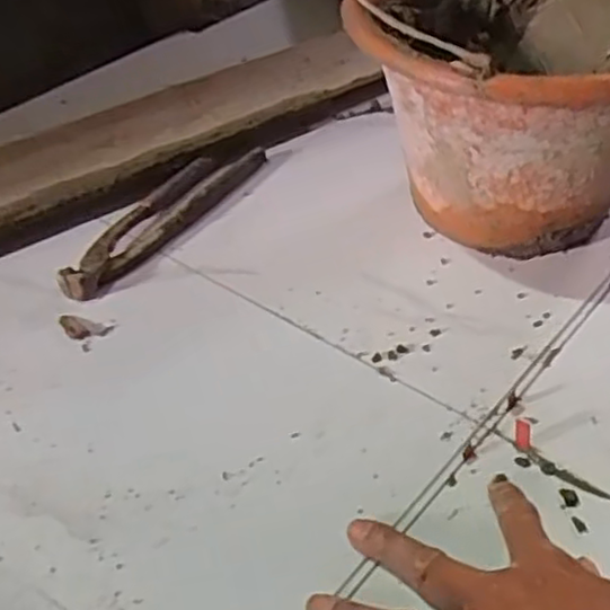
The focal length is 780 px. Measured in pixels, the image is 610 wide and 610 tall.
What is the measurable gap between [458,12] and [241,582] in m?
0.472

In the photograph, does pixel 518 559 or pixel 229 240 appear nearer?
pixel 518 559

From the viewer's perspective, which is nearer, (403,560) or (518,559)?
(518,559)

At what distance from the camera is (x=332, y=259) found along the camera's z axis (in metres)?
0.591

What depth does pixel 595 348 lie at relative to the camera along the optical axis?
50.5cm

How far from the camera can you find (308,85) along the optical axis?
2.530ft

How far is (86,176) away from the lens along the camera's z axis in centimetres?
65.8

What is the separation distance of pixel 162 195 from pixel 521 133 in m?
0.300

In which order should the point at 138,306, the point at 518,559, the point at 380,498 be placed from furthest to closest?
the point at 138,306
the point at 380,498
the point at 518,559

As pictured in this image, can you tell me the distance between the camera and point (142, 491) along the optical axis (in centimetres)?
44.2

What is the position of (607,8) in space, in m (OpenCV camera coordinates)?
(0.210, -0.206, 0.543)

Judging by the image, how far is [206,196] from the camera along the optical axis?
650 millimetres

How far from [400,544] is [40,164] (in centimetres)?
48.5

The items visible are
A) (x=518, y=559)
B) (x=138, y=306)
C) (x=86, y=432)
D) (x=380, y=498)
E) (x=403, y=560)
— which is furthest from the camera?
(x=138, y=306)

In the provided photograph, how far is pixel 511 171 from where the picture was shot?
1.699 ft

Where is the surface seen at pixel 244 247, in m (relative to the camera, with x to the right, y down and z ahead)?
(-0.047, -0.045, 0.610)

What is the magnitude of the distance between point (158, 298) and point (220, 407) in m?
0.122

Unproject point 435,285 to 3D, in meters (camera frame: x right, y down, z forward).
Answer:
(0.094, -0.014, 0.561)

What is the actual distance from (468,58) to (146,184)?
0.316 m

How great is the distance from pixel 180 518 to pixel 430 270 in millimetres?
261

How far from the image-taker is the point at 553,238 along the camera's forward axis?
0.566 m

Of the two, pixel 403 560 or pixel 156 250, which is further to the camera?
pixel 156 250

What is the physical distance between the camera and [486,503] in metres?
0.421
